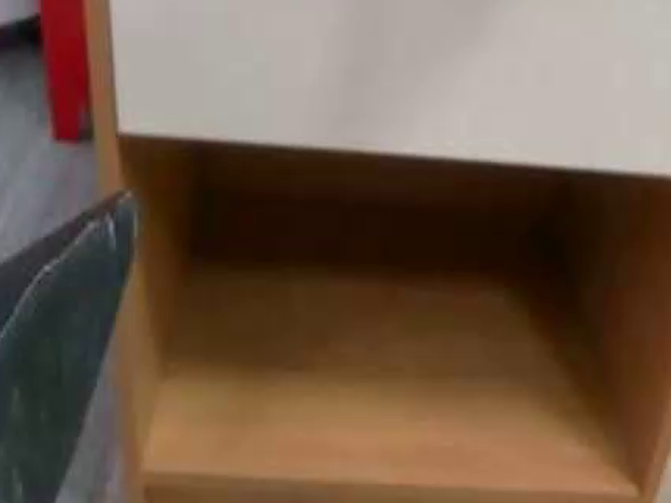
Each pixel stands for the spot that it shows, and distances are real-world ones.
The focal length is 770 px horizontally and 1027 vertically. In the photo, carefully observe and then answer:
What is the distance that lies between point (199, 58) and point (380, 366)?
0.970 feet

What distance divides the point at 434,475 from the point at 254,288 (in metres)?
0.215

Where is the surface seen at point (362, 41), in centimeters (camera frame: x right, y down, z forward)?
(1.5, -8.4, 40.4)

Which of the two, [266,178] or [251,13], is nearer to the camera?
[251,13]

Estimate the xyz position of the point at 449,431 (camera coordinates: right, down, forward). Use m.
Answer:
(0.089, 0.104, 0.595)

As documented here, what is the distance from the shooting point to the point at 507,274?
729mm

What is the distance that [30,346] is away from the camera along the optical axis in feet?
0.310

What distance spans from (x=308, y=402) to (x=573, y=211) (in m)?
0.303

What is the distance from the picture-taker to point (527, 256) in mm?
749

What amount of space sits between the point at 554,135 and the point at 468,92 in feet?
0.185

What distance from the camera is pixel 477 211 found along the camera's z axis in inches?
31.18

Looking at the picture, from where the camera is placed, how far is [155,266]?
0.568m

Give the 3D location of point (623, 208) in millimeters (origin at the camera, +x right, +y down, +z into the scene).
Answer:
(236, -27, 612)

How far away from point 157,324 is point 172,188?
82 millimetres

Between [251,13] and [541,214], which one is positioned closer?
[251,13]

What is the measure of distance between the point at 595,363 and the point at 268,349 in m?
0.279

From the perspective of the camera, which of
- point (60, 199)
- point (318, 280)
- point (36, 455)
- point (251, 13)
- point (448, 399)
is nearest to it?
point (36, 455)

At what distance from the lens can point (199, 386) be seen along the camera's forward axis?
0.610 m

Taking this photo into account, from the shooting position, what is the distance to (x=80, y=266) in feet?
0.351

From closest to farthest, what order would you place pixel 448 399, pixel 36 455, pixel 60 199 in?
pixel 36 455 < pixel 448 399 < pixel 60 199

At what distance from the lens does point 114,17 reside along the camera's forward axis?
39.9cm

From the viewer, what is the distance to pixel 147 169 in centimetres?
51.6

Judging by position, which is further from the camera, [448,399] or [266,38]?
[448,399]
